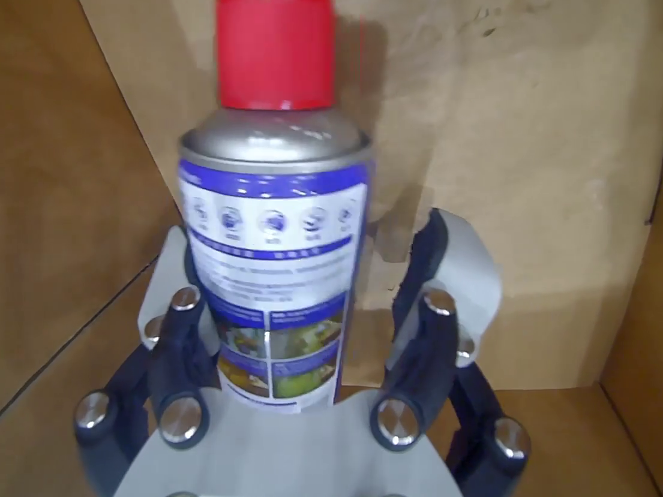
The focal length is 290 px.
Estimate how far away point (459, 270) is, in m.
0.08
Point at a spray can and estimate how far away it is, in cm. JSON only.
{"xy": [273, 174], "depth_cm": 6.5}
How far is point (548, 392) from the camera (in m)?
0.16
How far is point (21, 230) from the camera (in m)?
0.09
